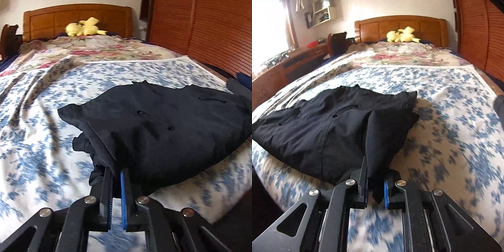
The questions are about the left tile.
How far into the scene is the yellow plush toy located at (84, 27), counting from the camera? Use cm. 138.3 centimetres
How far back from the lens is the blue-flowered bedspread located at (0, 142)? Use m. 0.233 metres
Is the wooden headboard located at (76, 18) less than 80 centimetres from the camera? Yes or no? no
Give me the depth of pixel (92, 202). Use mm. 68 millimetres
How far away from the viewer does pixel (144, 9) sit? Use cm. 162.1 centimetres
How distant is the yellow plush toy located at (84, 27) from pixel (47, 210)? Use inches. 73.0 inches
